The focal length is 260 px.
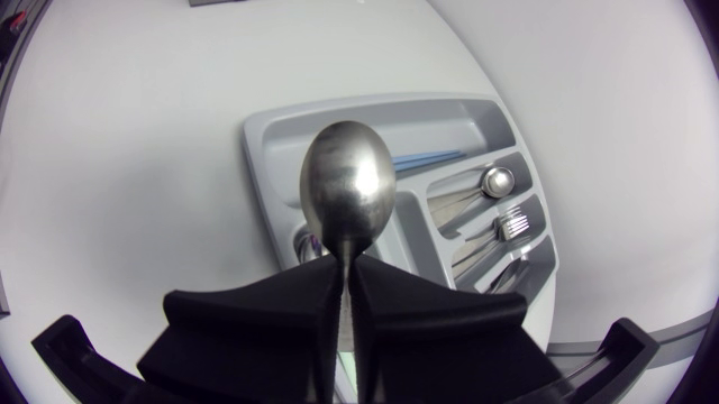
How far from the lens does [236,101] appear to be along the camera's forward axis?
8.44 inches

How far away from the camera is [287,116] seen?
0.632ft

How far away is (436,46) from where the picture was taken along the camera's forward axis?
0.415m

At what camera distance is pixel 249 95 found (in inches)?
8.75

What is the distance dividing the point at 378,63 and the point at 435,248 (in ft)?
0.821

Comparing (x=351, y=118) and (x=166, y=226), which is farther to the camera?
(x=351, y=118)

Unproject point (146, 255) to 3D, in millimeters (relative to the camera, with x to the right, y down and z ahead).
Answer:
(-154, 50, 144)

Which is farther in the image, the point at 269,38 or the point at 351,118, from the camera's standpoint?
the point at 269,38

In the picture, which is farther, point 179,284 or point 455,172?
point 455,172

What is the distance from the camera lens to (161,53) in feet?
0.625

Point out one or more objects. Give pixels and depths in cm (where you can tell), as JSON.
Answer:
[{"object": "organizer", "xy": [270, 146], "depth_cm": 20.9}, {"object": "steel spoon", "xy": [347, 184]}]

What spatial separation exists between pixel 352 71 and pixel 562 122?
454 mm

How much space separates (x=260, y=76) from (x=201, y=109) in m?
0.070

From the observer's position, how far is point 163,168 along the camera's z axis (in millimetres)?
169

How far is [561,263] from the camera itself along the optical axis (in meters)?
0.464

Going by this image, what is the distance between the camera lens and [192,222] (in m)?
0.169

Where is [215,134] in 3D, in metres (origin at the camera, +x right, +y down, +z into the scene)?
(-0.117, -0.048, 0.197)

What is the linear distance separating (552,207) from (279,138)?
60.2cm
